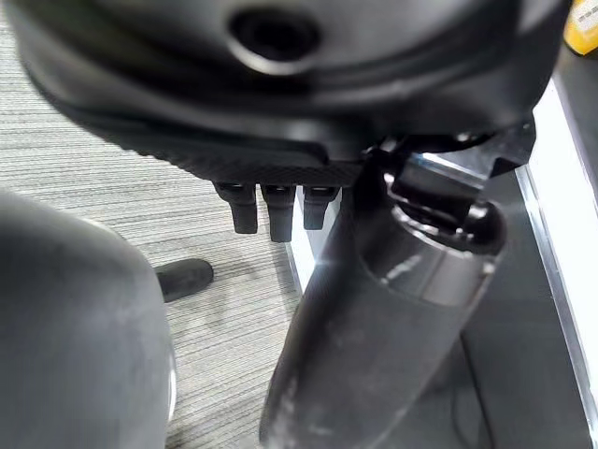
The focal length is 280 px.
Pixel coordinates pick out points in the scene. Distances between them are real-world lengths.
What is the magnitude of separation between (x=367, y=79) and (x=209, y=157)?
0.040 meters

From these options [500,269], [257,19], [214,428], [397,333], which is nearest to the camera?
[257,19]

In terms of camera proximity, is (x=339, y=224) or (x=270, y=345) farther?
(x=270, y=345)

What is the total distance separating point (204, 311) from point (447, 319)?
584 mm

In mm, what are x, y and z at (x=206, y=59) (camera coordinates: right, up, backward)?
(-18, 30, -48)

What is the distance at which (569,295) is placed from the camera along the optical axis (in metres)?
0.213

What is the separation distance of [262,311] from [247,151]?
59.6 cm

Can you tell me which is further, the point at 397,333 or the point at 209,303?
the point at 209,303

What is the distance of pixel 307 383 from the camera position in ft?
0.272

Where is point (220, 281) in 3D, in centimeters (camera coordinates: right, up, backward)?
(-19.3, -9.6, -59.5)

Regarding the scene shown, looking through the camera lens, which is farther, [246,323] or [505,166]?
[246,323]

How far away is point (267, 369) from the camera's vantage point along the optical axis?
611 mm

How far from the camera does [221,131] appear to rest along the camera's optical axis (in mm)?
58

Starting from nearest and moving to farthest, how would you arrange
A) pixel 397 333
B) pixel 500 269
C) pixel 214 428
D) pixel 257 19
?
pixel 257 19, pixel 397 333, pixel 500 269, pixel 214 428

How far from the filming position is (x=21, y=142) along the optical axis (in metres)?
0.506

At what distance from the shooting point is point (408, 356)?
7.1 centimetres

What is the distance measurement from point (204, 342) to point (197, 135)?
592 millimetres

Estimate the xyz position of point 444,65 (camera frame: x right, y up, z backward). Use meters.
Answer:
(0.021, 0.028, -0.046)

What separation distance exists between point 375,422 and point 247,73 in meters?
0.093

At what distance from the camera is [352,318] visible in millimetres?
70

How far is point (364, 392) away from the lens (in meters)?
0.078

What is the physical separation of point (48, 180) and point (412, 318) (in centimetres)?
68.8

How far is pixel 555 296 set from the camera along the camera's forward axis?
8.73 inches
